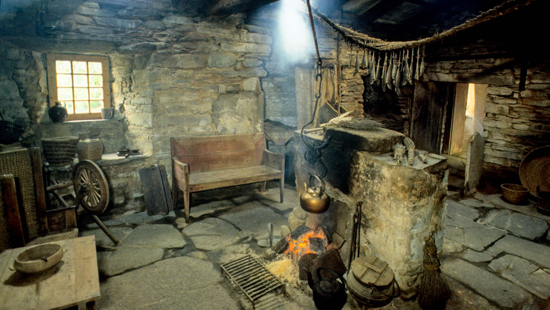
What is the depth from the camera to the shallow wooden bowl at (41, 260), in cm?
203.3
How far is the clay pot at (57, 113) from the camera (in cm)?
473.8
